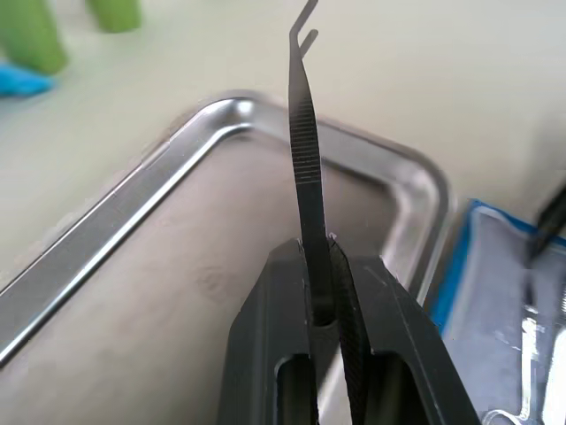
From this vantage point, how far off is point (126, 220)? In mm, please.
241

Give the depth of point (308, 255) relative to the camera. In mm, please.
92

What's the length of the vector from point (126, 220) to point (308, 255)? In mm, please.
189

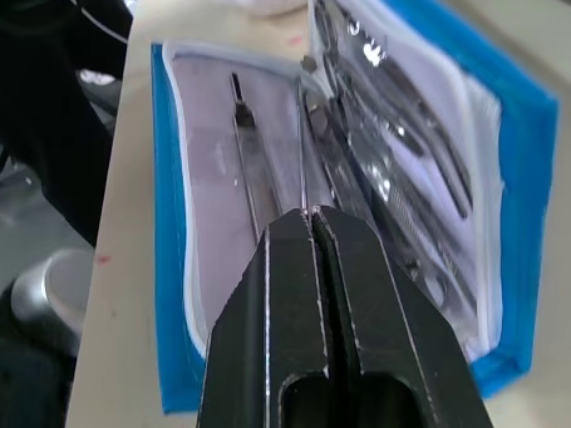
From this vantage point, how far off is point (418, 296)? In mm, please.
68

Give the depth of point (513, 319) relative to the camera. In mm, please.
134

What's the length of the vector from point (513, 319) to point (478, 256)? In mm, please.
19

